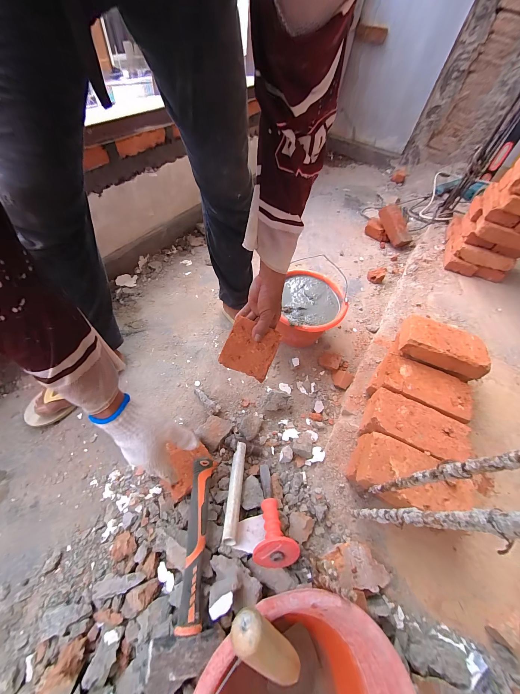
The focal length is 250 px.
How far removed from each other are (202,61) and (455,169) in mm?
1929

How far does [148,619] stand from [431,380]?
0.71 meters

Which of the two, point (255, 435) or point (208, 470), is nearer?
point (208, 470)

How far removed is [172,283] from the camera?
3.176 feet

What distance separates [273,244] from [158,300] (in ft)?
2.04

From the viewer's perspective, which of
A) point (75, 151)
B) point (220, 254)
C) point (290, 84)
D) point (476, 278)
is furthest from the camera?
point (476, 278)

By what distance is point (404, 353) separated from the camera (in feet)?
2.11

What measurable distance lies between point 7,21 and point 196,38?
23.1 cm

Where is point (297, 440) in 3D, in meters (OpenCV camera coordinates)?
(0.091, 0.225, 0.609)

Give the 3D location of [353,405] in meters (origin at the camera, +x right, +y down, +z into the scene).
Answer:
(0.248, 0.155, 0.671)

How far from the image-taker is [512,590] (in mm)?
478

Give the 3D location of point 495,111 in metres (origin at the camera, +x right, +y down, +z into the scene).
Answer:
(1.342, -1.336, 1.444)

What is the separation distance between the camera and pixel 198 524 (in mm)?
441

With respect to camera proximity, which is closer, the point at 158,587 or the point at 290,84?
the point at 290,84

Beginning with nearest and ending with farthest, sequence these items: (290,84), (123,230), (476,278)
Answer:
(290,84)
(123,230)
(476,278)

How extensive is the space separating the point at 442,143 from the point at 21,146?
2251 millimetres

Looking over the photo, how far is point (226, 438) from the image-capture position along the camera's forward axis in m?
0.61

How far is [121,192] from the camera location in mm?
824

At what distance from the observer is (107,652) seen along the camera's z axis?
1.280ft

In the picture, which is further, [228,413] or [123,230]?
[123,230]

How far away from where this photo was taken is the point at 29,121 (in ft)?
1.22

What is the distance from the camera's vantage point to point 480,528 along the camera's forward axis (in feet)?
0.60

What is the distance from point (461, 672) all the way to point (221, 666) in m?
0.42
